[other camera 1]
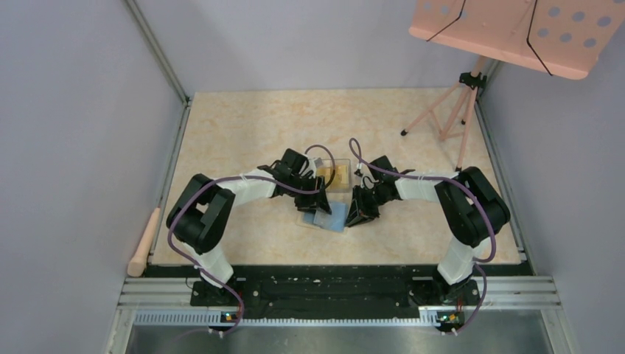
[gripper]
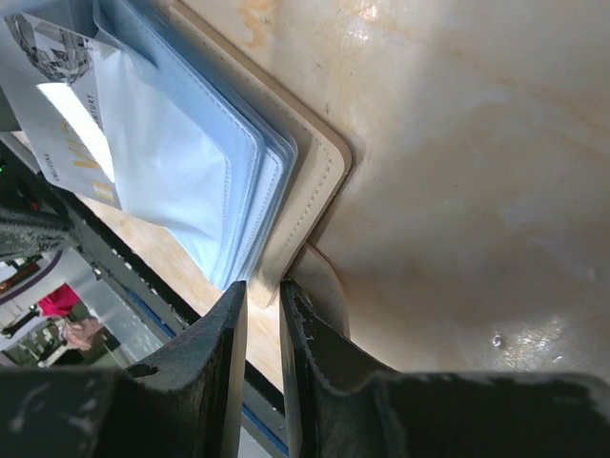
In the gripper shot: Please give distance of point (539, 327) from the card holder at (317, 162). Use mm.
57mm.
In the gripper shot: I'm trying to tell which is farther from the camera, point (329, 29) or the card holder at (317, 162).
The card holder at (317, 162).
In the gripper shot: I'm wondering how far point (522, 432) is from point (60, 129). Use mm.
148mm.
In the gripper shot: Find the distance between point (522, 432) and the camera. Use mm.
32mm.
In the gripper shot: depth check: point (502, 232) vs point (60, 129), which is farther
Point (60, 129).
